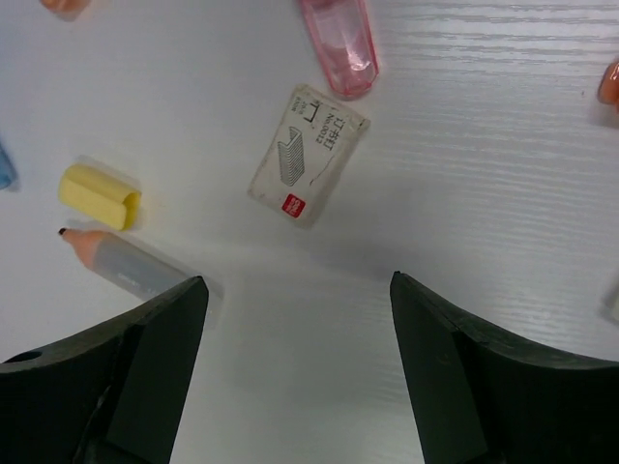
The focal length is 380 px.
Query: Measured horizontally, which is nearer the left border of the photo: the blue highlighter near (7, 171) or the pink highlighter near (338, 24)?
A: the pink highlighter B: the blue highlighter
Result: B
Query: With only rightward moves allowed in the camera's view, which of the pink highlighter near (338, 24) or the blue highlighter near (7, 171) should be moved to close the gap between them?
A: the pink highlighter B: the blue highlighter
Result: B
Query: If the picture loses rows of pixels from its bottom, does the yellow cap near (89, 190) outlast the pink highlighter near (338, 24)?
A: no B: yes
Result: A
Query: If the items were listed from top to bottom as they appear in the image, would the pink highlighter near (338, 24) come before the blue highlighter near (7, 171)?
A: yes B: no
Result: A
